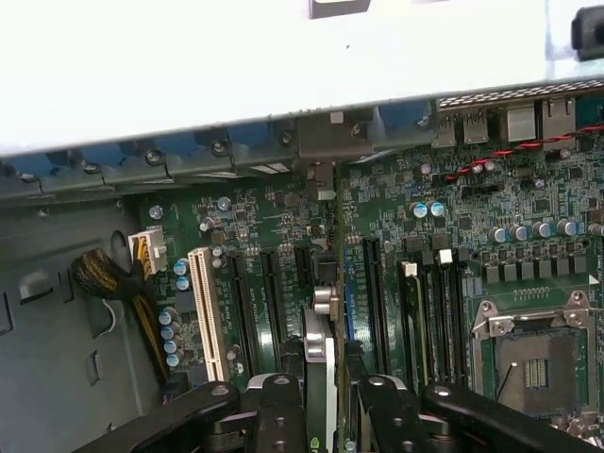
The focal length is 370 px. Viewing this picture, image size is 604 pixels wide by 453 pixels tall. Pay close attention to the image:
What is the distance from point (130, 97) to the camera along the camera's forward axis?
0.230 feet

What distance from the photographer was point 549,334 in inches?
8.89

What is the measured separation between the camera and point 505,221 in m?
0.22

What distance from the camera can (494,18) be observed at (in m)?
0.07

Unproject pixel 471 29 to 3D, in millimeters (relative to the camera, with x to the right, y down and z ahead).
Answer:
(31, -37, 68)

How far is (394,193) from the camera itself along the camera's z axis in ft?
0.72

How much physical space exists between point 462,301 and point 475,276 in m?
0.02

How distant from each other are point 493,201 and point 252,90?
19.4 centimetres

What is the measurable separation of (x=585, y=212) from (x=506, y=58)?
0.20m

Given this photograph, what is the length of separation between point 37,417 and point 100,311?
0.177ft

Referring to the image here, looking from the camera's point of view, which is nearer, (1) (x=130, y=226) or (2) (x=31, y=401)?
(2) (x=31, y=401)

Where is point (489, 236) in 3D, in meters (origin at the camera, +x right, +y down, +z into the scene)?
(0.112, 0.003, 0.219)

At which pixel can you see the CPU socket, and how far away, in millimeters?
(533, 362), 230 millimeters

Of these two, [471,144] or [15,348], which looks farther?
[471,144]

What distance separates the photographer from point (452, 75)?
0.226ft

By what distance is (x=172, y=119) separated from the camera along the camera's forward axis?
7.1 centimetres

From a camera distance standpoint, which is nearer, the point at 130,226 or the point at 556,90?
the point at 556,90

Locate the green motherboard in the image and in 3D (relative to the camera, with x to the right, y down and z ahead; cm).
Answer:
(472, 217), at (10.2, -0.8, 22.1)

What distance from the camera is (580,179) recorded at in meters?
0.22

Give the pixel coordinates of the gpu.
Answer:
(320, 352)
